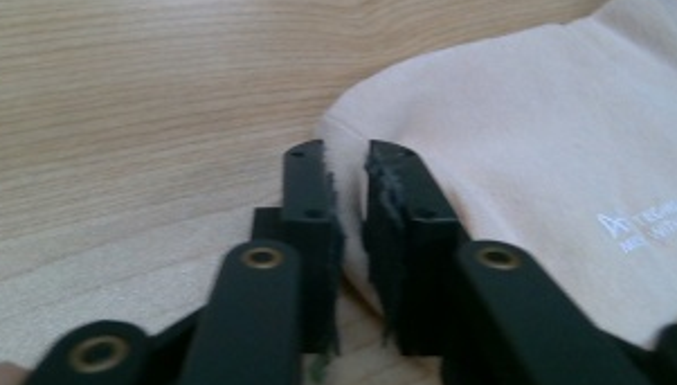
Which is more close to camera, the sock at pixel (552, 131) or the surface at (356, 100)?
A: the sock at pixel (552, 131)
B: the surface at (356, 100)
B
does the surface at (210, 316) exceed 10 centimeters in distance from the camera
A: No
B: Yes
A
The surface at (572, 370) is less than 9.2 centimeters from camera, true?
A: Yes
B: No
A
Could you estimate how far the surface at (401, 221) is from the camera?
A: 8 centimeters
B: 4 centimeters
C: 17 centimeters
A
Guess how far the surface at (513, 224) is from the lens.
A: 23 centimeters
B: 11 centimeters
B
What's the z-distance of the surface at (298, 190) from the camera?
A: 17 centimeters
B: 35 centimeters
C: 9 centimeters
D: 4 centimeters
C
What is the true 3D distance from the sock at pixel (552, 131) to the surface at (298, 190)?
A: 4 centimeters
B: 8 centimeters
B
